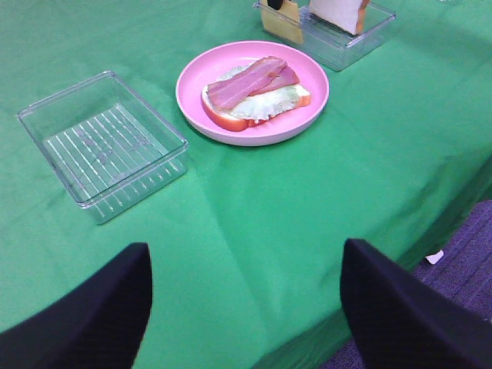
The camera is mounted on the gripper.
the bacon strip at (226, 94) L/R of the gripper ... Left.
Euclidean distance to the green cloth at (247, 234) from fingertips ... 28.9 cm.
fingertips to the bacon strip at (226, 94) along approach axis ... 41.3 cm.
